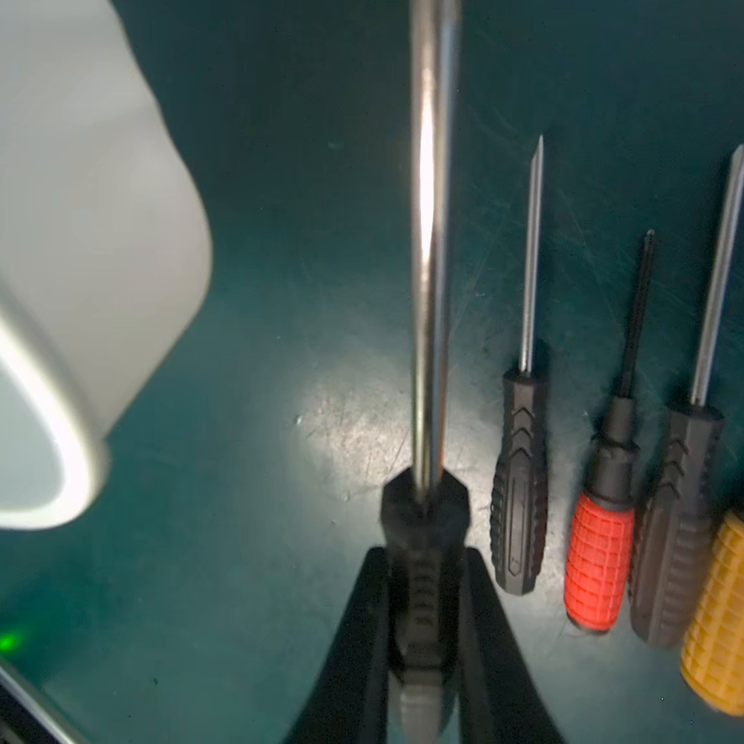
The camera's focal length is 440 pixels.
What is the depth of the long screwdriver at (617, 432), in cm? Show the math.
Real size ≈ 12.3 cm
Endpoints: (587, 630), (648, 230)
Size in the image = √((648 − 587)² + (630 − 230)²) = 405 px
Depth = focal length × real size ÷ size in the image = 440 × 12.3 ÷ 405 = 13.4 cm
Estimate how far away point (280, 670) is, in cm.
21.4
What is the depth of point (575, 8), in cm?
13.6
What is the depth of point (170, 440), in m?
0.21
